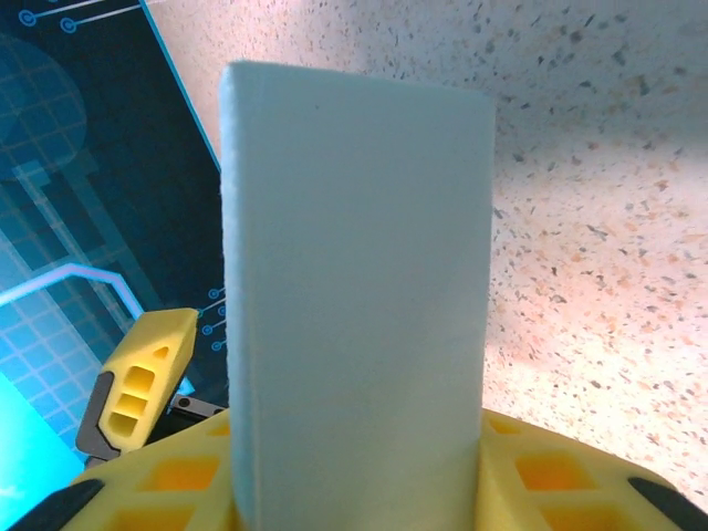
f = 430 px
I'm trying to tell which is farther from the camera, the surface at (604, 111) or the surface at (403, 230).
The surface at (604, 111).
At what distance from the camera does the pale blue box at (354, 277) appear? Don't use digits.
Sixty-one millimetres.
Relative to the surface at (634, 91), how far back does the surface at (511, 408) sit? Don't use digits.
One hundred twenty-four millimetres.
